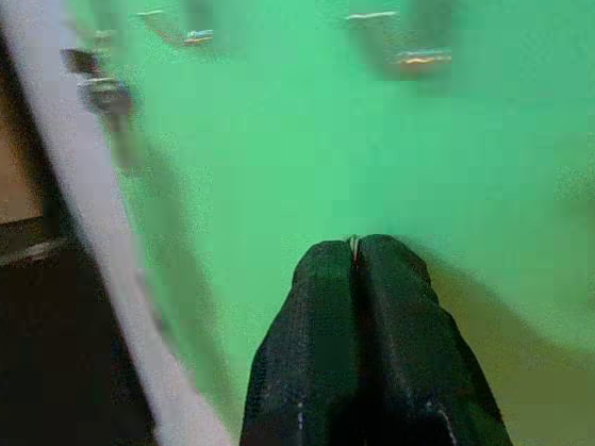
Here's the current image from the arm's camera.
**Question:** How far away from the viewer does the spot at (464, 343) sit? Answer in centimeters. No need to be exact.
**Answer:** About 7 centimeters.

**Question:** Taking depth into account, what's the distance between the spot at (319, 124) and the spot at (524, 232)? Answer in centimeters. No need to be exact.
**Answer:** ~6 centimeters

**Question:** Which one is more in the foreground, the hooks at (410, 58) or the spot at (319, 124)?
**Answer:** The hooks at (410, 58) is the nearer one.

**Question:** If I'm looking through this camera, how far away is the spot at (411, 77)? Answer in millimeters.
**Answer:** I'd say 80 millimeters.

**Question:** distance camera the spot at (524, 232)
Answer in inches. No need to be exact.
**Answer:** 3 inches from the camera.

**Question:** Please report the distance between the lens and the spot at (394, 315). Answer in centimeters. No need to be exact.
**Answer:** The spot at (394, 315) sits about 7 centimeters away.

